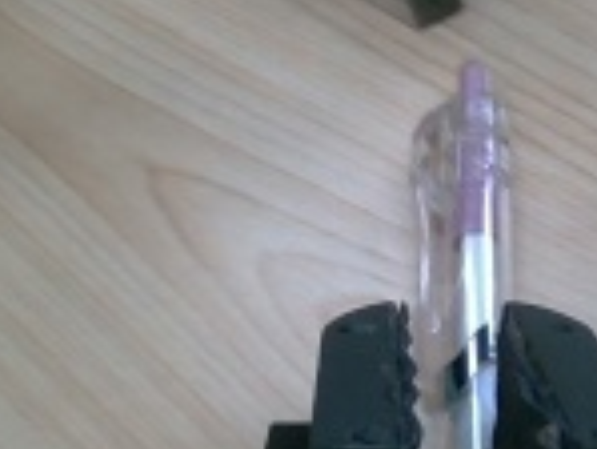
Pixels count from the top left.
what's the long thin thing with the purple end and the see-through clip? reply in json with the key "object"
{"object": "pen"}
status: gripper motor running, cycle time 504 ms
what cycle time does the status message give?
the cycle time is 504 ms.
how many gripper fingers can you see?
there are two gripper fingers.
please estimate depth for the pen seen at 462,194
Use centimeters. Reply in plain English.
The pen seen at 462,194 sits about 12.9 centimeters away.
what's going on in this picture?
a dark two-fingered gripper is positioned around a pen with a clear clip, over a light wood-grain surface.
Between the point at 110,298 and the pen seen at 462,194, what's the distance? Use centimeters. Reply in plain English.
approx 6.2 centimeters
